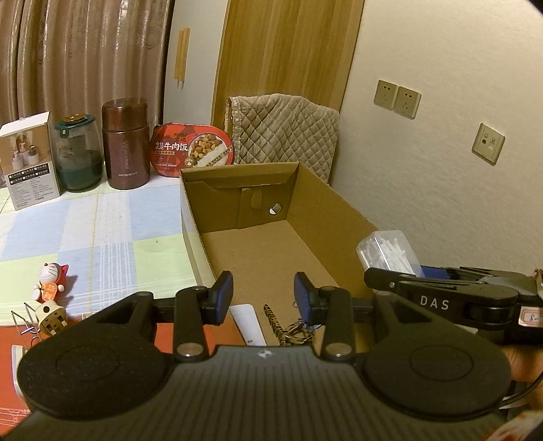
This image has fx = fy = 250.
depth to pixel [137, 260]: 36 centimeters.
camera-to-pixel [158, 66] distance: 111 centimeters.
nearer item, pixel [482, 213] vs pixel [231, 265]: Pixel [231, 265].
pixel [318, 119] z-depth: 78 centimeters.
depth to pixel [416, 291]: 14 centimeters.
point-to-point distance pixel [231, 265]–pixel [158, 66]: 124 centimeters.
pixel [333, 309] depth (from camera): 8 centimeters.
